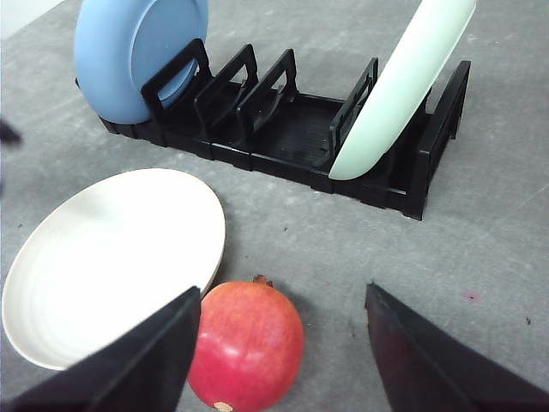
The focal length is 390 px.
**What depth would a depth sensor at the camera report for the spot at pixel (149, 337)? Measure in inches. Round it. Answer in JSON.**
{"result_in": 4}

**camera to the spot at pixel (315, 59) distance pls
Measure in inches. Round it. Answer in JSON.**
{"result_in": 20}

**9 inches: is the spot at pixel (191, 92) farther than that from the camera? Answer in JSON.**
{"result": true}

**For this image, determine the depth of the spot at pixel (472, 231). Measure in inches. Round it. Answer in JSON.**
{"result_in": 12}

